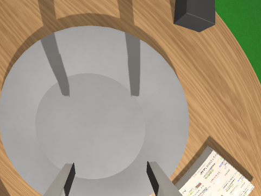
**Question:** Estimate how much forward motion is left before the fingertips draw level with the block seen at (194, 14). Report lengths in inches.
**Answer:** Roughly 0.9 in.

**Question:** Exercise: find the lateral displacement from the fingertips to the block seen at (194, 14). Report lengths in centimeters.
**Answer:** Right: 8.3 cm.

